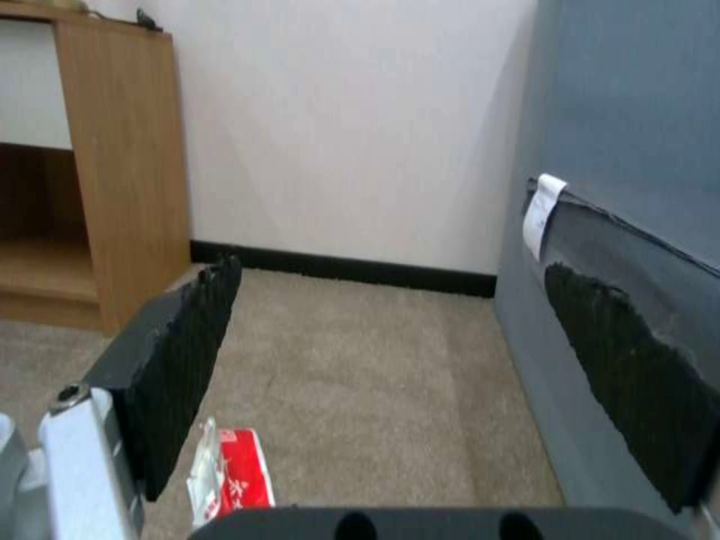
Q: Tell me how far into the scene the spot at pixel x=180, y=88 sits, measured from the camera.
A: Roughly 0.913 meters.
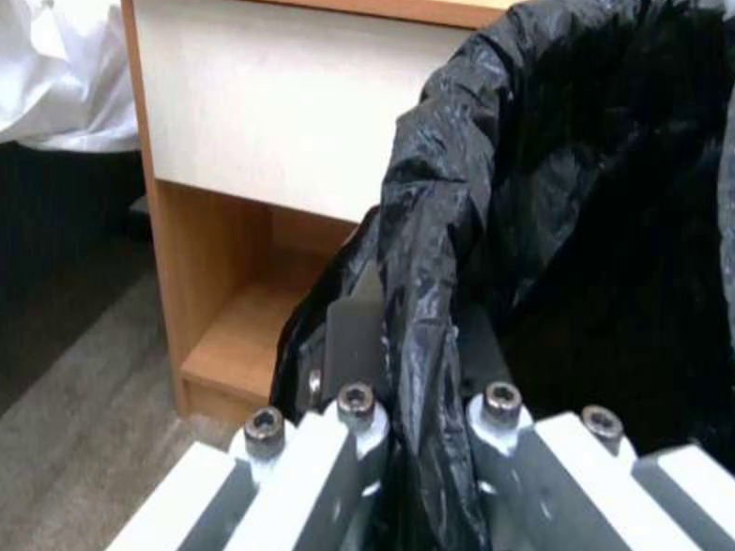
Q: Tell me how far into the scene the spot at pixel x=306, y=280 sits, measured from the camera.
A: Roughly 0.793 meters.
